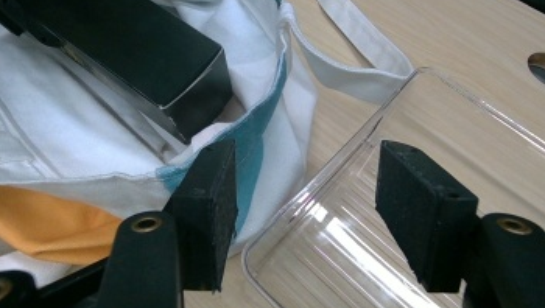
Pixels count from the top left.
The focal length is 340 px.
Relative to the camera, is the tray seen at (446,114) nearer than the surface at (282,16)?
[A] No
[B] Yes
[A]
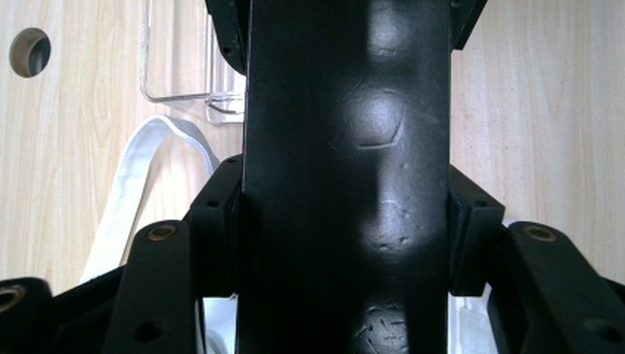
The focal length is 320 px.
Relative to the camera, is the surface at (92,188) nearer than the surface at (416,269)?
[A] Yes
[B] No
[B]
